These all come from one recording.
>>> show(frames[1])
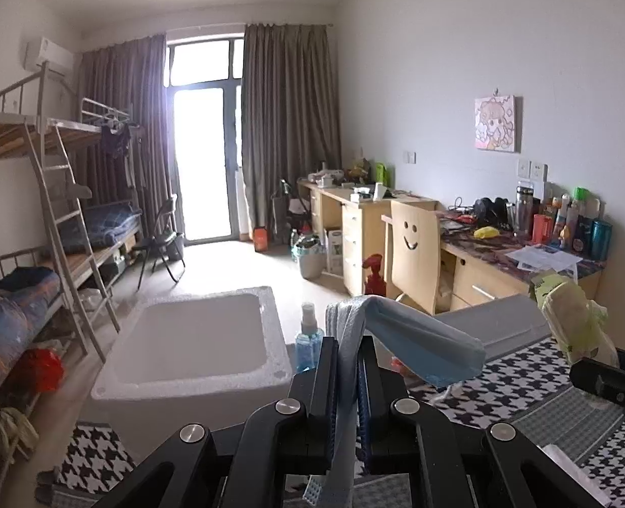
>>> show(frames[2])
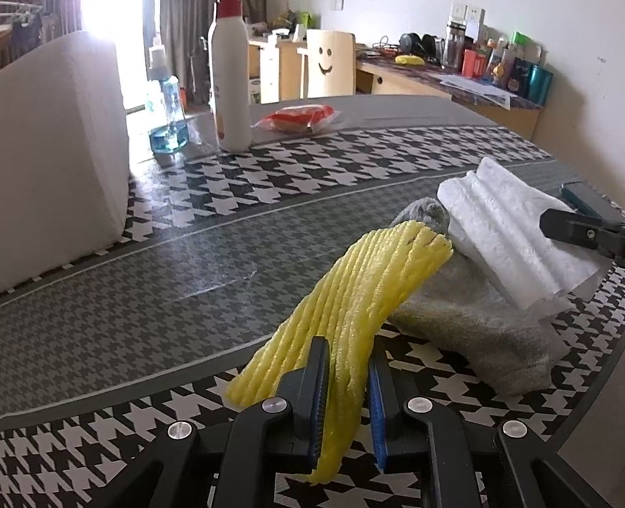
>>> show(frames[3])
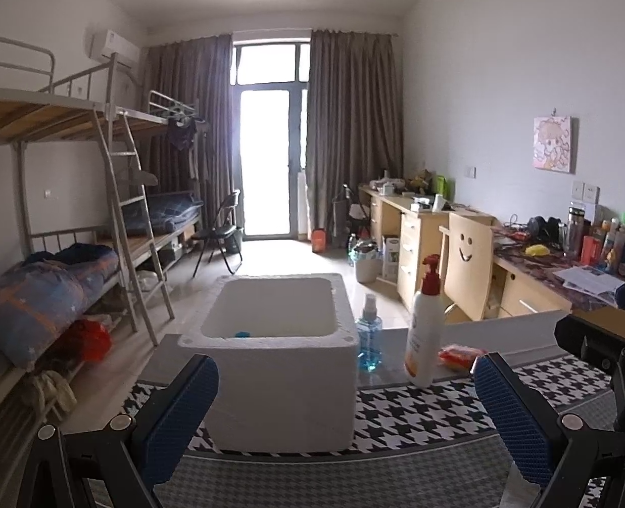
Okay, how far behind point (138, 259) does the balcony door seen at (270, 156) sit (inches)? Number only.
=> 71.3
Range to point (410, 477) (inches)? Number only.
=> 10.3
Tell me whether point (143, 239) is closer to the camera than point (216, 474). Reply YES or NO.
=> NO
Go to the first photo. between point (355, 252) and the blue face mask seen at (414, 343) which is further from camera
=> point (355, 252)
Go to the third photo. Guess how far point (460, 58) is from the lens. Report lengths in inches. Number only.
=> 77.1
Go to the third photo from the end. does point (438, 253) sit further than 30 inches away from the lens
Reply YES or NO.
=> YES
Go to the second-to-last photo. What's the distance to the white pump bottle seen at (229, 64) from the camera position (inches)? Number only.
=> 9.8
